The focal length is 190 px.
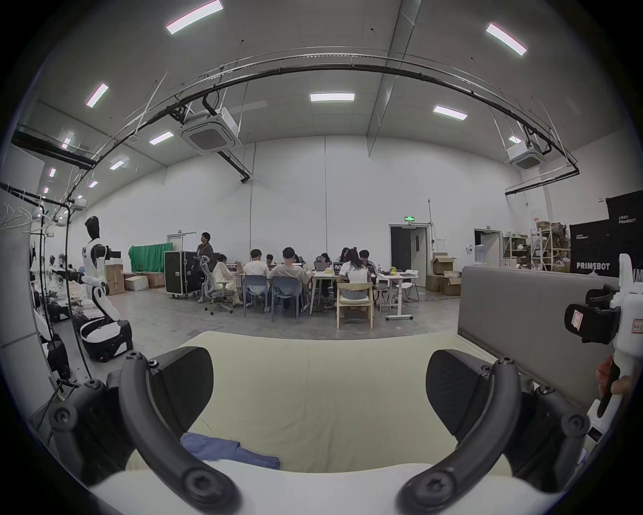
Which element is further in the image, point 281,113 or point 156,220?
point 156,220

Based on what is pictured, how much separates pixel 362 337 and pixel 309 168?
18.396ft

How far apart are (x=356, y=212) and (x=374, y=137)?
2.509 m

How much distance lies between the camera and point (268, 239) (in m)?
6.141

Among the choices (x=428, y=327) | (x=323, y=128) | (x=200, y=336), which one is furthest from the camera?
(x=323, y=128)

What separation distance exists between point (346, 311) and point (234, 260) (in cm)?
440.9

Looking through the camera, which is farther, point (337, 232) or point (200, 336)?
point (337, 232)

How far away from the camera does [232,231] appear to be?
6.197 m

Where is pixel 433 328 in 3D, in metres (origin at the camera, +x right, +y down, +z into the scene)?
(1.709, 1.066, 2.465)

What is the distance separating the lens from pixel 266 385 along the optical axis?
734mm

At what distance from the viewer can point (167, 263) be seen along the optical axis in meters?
4.135

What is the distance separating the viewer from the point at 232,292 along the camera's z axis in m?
3.634

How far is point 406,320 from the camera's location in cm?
301.4

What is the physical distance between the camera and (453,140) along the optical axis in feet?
17.492

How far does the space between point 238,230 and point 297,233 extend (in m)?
2.128

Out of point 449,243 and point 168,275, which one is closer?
point 168,275

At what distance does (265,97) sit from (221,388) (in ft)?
19.960

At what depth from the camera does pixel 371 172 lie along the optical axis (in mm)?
6000

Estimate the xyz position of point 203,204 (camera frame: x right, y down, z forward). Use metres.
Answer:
(-4.546, -2.067, 6.241)

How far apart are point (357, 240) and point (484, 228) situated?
18.147 feet

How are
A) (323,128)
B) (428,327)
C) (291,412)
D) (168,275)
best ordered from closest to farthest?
1. (291,412)
2. (428,327)
3. (168,275)
4. (323,128)

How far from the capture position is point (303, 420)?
0.523m

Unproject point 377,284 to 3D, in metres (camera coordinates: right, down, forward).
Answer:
(1.123, 0.523, 3.715)
